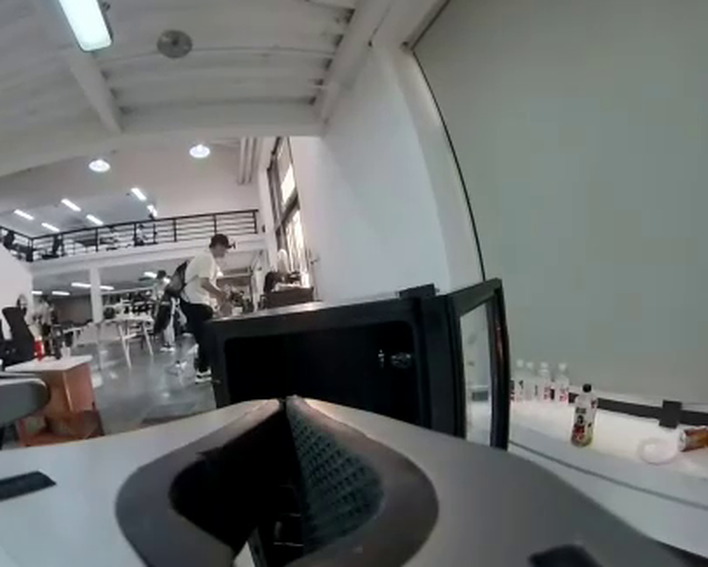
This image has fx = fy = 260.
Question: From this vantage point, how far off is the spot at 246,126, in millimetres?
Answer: ~2134 mm

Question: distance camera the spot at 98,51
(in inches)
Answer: ~35.4 in

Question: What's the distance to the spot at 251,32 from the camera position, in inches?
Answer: ~54.4 in

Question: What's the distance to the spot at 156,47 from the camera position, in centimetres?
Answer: ~115.1 cm

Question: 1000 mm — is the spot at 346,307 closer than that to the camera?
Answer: yes

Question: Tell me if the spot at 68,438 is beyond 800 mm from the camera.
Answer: yes

